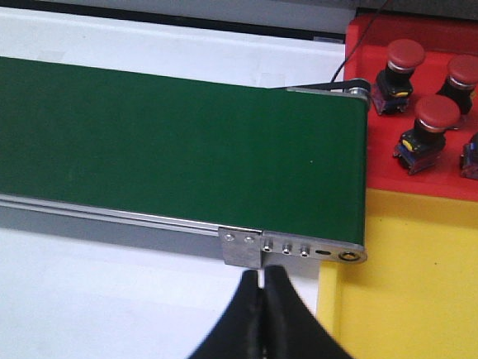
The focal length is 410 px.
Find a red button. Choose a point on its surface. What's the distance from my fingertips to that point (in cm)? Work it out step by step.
Where the fingertips would meet: pixel (270, 300), depth ~ 11.7 cm
Red button: pixel (406, 53), depth ~ 39.8 cm
Forward = object depth - fingertip depth = 39.8 - 11.7 = 28.1 cm
Right of the fingertips ~ 14.0 cm
Down from the fingertips ~ -16.4 cm
Total distance = sqrt(forward**2 + right**2 + down**2) = sqrt(28.1**2 + 14.0**2 + (-16.4)**2) = 35.4 cm
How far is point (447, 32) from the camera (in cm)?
48.8
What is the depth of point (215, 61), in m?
0.511
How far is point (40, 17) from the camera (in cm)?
55.7
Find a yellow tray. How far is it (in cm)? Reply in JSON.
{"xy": [430, 313], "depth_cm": 33.9}
